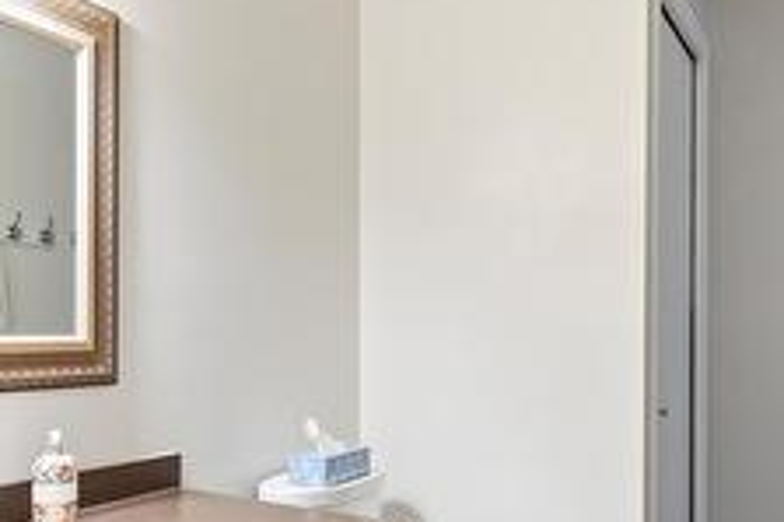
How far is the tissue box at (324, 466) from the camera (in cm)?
200.0
